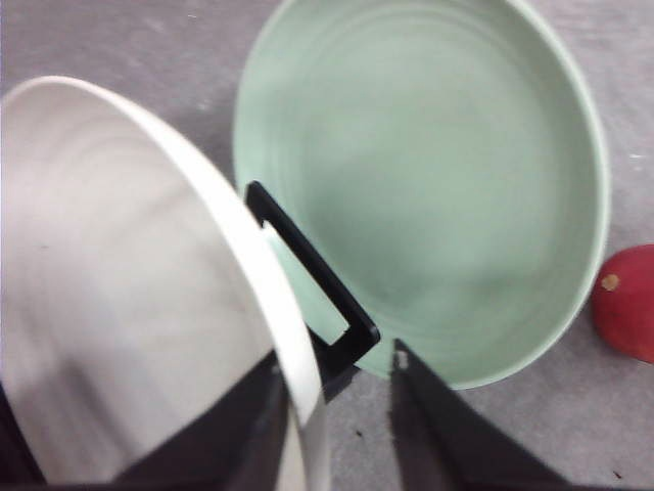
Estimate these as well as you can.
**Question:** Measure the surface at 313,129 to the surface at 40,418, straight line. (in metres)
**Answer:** 0.212

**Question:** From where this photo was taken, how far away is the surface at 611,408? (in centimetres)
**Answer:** 33.5

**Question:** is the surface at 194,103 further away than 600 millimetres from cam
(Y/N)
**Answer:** N

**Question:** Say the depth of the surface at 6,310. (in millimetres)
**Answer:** 230

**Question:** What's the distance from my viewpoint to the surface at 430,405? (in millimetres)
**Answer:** 91

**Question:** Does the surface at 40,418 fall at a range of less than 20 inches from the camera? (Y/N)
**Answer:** Y

